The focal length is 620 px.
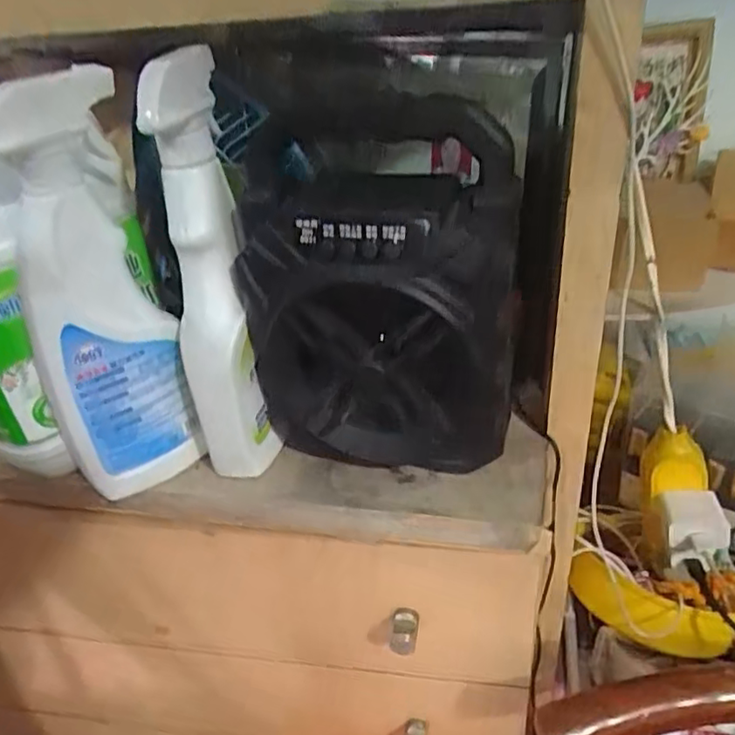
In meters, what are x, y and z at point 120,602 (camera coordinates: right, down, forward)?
(-0.205, 0.195, 0.511)

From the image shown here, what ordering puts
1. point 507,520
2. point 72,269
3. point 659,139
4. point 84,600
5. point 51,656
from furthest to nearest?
point 659,139 → point 51,656 → point 84,600 → point 507,520 → point 72,269

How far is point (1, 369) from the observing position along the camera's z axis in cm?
37.7

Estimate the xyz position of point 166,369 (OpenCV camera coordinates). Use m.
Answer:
(-0.132, 0.001, 0.404)

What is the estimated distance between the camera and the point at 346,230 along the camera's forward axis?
32.8 centimetres

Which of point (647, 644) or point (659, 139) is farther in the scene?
point (659, 139)

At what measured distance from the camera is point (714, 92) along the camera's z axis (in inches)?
24.98

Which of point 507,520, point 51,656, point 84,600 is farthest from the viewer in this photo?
point 51,656

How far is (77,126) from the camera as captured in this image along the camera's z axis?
1.093 ft

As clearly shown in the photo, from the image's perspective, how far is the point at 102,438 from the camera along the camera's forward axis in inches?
15.39

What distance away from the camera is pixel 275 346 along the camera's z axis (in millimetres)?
383

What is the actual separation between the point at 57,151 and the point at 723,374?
2.029 ft

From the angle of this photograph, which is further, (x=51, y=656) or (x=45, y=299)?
(x=51, y=656)

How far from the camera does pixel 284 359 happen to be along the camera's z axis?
384mm

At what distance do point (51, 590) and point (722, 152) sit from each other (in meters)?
0.79

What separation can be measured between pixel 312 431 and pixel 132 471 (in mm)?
122

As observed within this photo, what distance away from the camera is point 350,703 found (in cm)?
52.7

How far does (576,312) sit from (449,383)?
9.3 centimetres

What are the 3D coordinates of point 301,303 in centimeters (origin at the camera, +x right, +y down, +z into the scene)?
(-3.7, -3.6, 34.9)

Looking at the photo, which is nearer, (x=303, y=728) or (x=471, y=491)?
(x=471, y=491)

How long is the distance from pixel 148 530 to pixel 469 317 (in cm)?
28.8

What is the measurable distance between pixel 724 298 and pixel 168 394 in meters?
0.50

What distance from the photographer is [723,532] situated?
1.782 feet
